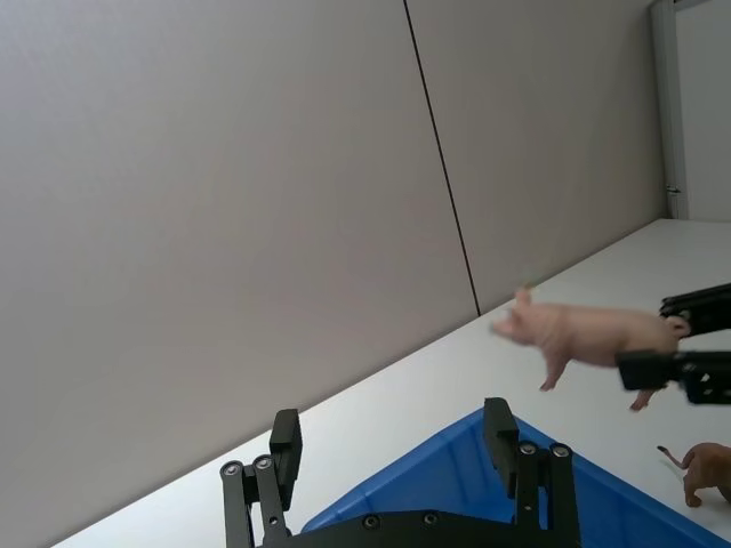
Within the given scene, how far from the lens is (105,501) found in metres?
0.466

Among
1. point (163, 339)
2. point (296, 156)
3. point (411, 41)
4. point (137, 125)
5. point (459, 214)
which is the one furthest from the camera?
point (459, 214)

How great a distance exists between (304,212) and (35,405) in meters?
0.326

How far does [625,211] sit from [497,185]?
29.1 centimetres

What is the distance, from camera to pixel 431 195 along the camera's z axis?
1.945 ft

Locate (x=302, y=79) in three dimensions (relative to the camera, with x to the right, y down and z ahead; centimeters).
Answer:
(-7.2, -20.7, 49.5)

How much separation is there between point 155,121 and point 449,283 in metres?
0.408

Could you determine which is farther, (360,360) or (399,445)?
(360,360)

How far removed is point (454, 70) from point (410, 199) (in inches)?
6.91

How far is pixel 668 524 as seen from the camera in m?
0.233

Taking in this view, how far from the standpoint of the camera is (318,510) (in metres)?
0.397

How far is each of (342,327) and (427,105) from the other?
30.0cm

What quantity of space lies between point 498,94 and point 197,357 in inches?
20.11

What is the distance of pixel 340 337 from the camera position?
0.564 meters

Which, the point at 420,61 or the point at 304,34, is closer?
the point at 304,34

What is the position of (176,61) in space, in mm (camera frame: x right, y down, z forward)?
(-187, -202, 438)

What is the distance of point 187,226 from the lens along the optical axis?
0.465 meters

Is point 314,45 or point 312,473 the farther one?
point 314,45

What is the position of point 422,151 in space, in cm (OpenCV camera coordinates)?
(7.0, -14.8, 57.6)

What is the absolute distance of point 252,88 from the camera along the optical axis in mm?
474

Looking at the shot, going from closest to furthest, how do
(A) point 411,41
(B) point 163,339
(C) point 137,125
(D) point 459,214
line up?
(C) point 137,125
(B) point 163,339
(A) point 411,41
(D) point 459,214

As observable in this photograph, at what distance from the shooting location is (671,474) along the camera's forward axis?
1.100ft

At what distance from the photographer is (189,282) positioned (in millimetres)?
473
